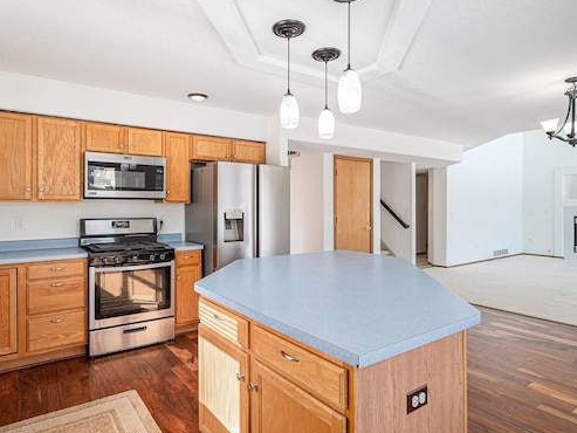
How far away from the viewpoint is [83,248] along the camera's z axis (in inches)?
127

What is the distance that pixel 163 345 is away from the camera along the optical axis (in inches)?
131

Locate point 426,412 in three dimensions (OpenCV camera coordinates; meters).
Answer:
(0.47, 0.68, 1.33)

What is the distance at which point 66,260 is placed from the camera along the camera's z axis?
2.88 meters

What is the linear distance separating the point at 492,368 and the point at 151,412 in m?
2.55

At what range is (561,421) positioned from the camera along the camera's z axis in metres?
2.31

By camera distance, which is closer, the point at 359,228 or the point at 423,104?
the point at 423,104

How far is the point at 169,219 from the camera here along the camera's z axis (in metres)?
3.90

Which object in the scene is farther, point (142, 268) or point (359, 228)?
point (359, 228)

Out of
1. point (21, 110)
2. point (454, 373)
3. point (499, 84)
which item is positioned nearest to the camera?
point (454, 373)

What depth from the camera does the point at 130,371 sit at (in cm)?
279

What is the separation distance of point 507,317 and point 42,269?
4723 millimetres

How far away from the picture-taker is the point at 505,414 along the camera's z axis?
237 cm

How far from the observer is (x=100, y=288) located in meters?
2.99

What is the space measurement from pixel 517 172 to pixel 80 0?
1030cm

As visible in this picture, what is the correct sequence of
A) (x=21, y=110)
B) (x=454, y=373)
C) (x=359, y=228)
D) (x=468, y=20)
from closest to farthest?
(x=454, y=373)
(x=468, y=20)
(x=21, y=110)
(x=359, y=228)

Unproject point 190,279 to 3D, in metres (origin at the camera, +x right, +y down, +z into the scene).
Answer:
(-0.97, 0.61, 3.56)

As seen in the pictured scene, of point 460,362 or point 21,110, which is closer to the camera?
point 460,362

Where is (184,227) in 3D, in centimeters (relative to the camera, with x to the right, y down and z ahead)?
(-116, 12, 401)

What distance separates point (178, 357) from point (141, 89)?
7.85 feet

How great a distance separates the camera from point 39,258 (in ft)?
9.06

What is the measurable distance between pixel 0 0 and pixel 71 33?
16.2 inches

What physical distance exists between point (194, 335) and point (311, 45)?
2.79m
